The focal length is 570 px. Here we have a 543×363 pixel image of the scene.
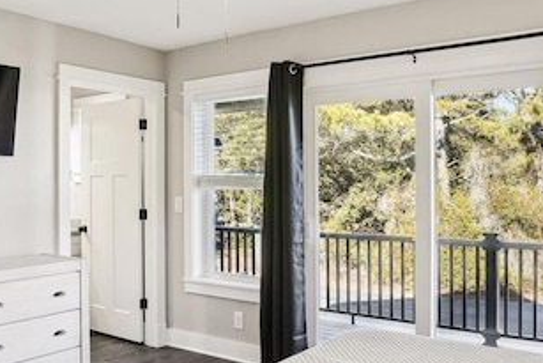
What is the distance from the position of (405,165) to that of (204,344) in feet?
6.99

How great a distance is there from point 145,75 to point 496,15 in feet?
8.63

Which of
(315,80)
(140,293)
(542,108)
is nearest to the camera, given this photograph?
(542,108)

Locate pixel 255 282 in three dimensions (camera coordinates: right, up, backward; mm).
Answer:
(-122, -772, -4287)

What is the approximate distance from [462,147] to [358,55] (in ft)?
2.92

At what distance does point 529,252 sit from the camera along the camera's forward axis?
3391 millimetres

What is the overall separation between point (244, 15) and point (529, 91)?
182cm

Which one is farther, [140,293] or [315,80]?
[140,293]

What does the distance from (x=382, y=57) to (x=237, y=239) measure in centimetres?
180

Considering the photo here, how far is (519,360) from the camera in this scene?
6.79 feet

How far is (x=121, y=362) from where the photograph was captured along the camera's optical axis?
4.24 metres

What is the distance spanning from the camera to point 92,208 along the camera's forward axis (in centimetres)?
504

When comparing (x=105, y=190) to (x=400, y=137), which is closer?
(x=400, y=137)

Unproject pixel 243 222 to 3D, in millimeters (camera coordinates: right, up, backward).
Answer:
(-224, -325, -4459)

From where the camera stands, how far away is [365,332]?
245 cm

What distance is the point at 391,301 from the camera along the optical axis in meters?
4.06

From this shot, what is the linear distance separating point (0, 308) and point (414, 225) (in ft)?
8.11

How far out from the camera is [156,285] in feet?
15.2

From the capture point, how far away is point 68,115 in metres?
3.99

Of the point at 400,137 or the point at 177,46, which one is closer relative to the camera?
the point at 400,137

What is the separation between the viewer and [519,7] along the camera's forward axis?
126 inches

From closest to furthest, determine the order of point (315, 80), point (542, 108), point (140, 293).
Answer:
point (542, 108)
point (315, 80)
point (140, 293)

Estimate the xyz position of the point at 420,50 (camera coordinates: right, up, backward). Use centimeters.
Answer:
(90, 79, -349)
